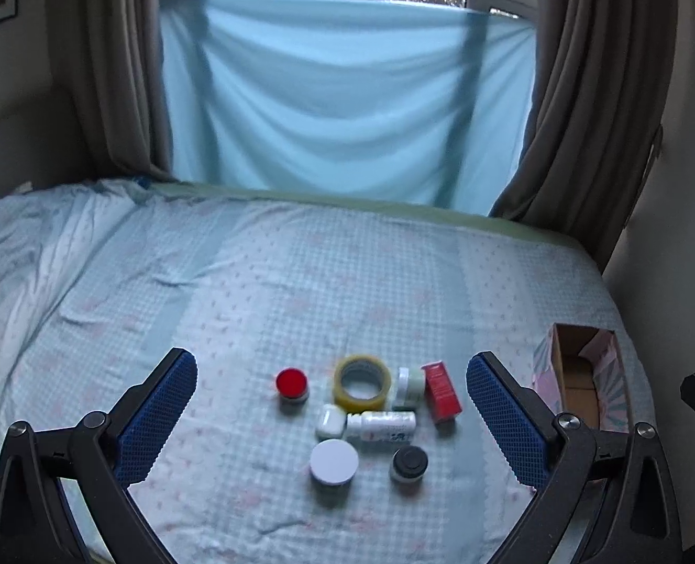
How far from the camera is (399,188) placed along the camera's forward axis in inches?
44.66

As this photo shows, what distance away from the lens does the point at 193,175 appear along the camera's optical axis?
119.3 centimetres

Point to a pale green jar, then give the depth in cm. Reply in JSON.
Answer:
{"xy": [409, 387], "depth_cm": 48.8}

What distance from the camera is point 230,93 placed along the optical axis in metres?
0.94

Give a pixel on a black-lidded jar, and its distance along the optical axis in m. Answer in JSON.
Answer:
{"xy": [409, 463], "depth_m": 0.413}

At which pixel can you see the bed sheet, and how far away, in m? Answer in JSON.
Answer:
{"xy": [281, 281], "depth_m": 0.696}

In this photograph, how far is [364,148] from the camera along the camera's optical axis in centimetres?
104.4

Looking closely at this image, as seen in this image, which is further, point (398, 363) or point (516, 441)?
point (398, 363)

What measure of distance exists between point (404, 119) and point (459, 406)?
87.6 centimetres

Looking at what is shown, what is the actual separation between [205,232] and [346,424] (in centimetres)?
61.0

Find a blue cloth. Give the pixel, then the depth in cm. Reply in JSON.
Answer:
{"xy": [344, 98], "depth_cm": 92.8}

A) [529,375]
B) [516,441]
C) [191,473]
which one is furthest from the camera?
[529,375]

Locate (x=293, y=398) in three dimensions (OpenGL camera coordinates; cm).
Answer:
(-8.6, -19.2, -49.8)

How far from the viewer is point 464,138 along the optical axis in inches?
38.12

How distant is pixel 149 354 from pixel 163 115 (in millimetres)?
879

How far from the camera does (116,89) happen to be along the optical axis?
0.69 m

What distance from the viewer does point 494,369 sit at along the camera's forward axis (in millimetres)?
98

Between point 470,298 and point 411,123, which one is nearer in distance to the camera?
point 470,298

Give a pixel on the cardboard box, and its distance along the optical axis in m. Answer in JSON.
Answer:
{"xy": [580, 375], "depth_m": 0.538}

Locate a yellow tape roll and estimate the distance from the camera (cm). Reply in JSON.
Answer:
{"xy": [361, 383], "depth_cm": 54.9}

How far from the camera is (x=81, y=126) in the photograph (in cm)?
75.7

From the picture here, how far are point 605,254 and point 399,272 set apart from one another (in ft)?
2.68

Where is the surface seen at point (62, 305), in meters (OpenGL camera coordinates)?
(-0.710, -0.073, -0.571)
